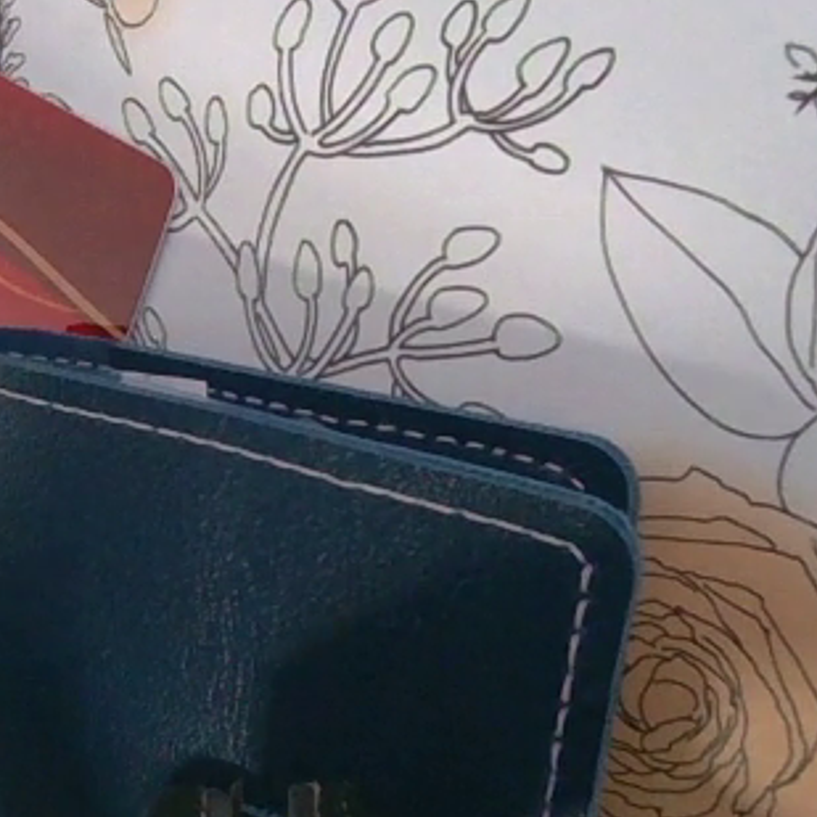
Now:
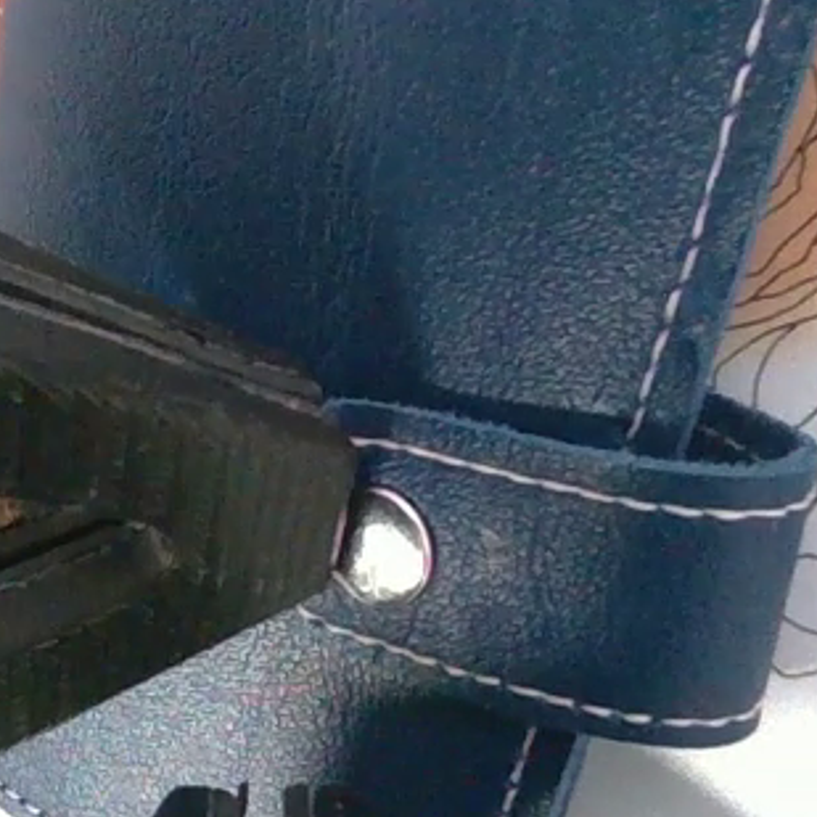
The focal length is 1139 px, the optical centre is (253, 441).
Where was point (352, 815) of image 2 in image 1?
on the gripper
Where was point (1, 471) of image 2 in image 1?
out of view
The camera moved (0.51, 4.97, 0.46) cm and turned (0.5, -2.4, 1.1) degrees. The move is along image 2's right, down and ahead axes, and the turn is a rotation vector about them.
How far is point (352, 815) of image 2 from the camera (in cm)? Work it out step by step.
Match in image 1: it moves with the camera, so can't triangulate
Estimated depth ≈ 8.4 cm
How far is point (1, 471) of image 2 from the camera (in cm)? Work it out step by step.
Match in image 1: out of view, so can't triangulate
Estimated depth ≈ 6.9 cm
